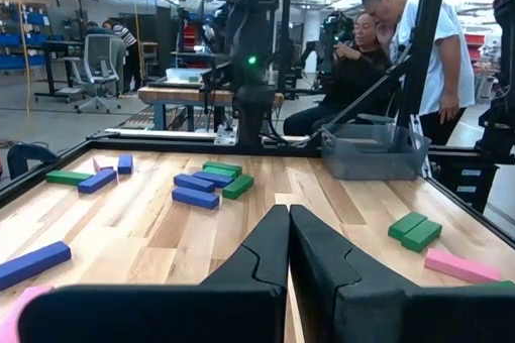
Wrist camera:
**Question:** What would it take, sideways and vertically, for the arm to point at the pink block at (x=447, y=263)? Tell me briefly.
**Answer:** 0.210 metres right and 0.186 metres down, roughly.

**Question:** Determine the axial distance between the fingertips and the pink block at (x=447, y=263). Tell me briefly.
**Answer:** Around 0.224 metres forward.

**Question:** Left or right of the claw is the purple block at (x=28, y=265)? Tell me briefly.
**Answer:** Left!

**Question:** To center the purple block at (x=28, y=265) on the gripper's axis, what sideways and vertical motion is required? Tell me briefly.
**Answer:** Go 0.256 metres left and 0.162 metres down.

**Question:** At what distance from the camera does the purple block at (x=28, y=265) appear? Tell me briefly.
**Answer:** Around 0.342 metres.

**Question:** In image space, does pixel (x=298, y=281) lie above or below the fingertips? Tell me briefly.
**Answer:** In the image, pixel (x=298, y=281) is below the fingertips.

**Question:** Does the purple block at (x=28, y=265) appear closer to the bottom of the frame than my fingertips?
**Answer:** Yes.

